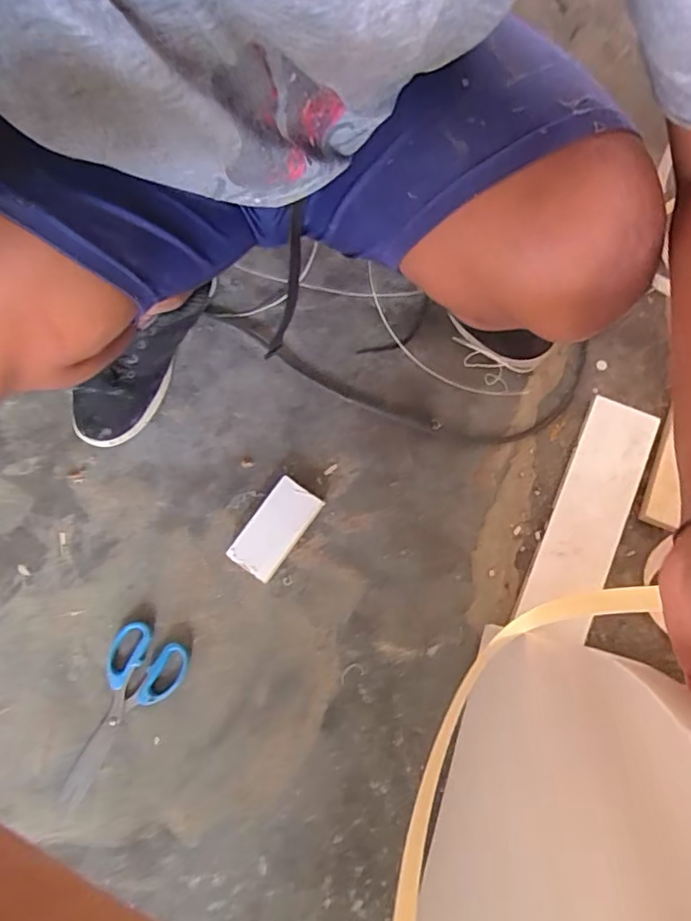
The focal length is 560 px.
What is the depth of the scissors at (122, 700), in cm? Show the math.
Edge pixels: (170, 641), (71, 808)
True span parallel to the image plane ≈ 20.3 cm
Span in pixels = √((170 - 71)² + (808 - 641)²) = 194 px
Distance = focal length × true span / span in pixels = 560 × 20.3 / 194 = 58.6 cm
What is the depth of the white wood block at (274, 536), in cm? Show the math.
Edge pixels: (304, 488), (244, 570)
True span parallel to the image plane ≈ 11.3 cm
Span in pixels = √((304 - 244)² + (570 - 488)²) = 102 px
Distance = focal length × true span / span in pixels = 560 × 11.3 / 102 = 62.0 cm
